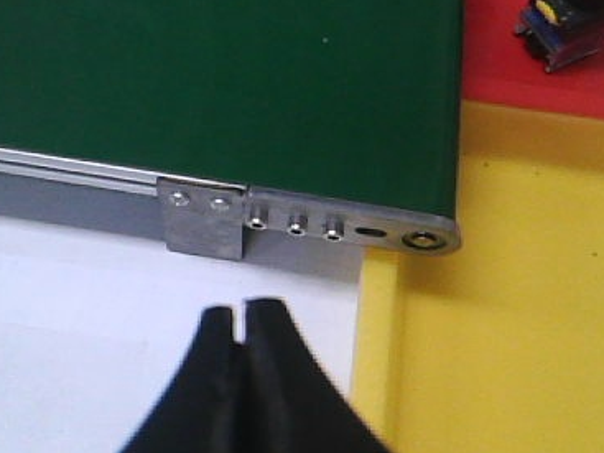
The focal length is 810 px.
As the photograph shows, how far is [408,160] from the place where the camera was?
30.9 cm

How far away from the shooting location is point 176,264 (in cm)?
36.0

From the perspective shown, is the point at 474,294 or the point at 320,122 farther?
the point at 474,294

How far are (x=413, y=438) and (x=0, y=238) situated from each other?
19.5 centimetres

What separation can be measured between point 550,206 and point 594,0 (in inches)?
3.70

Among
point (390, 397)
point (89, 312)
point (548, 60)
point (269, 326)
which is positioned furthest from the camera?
point (548, 60)

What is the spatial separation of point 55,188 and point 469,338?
0.640 ft

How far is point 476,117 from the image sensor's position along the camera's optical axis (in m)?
0.373

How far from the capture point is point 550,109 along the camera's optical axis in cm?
36.8

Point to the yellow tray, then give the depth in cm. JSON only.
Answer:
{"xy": [573, 363], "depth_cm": 35.5}

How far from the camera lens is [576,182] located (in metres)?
0.388

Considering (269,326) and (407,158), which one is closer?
(269,326)

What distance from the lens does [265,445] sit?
84 millimetres

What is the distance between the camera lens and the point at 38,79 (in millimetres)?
308

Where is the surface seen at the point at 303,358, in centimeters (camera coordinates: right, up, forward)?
(0.0, -1.5, 9.7)

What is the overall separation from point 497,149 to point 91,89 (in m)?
0.191

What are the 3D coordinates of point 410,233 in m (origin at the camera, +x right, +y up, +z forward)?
(0.040, -0.002, 0.306)

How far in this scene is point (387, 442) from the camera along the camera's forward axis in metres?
0.323
